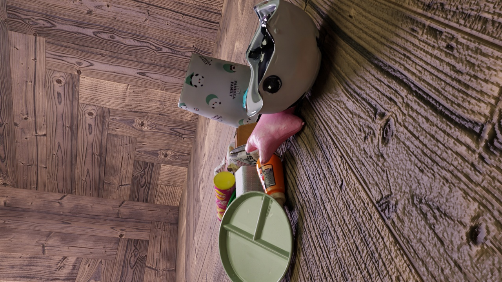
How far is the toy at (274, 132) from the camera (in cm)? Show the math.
Edges: (248, 152), (294, 107)
True span across the line of sight ≈ 15.6 cm
Apparent span = √((294 − 248)² + (152 − 107)²) = 64 px
Focal length ≈ 360 px
Depth = focal length × true span / apparent span = 360 × 15.6 / 64 = 87.8 cm
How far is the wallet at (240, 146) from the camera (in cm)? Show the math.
Edges: (244, 125), (244, 165)
True span across the line of sight ≈ 12.3 cm
Apparent span = 165 − 125 = 40 px
Depth = focal length × true span / apparent span = 360 × 12.3 / 40 = 110.7 cm
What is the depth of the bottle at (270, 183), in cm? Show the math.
Edges: (272, 154), (283, 206)
True span across the line of sight ≈ 12.9 cm
Apparent span = √((283 − 272)² + (206 − 154)²) = 53 px
Depth = focal length × true span / apparent span = 360 × 12.9 / 53 = 87.6 cm
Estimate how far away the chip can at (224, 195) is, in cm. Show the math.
Edges: (216, 173), (221, 220)
True span across the line of sight ≈ 16.0 cm
Apparent span = √((221 − 216)² + (220 − 173)²) = 47 px
Depth = focal length × true span / apparent span = 360 × 16.0 / 47 = 122.6 cm
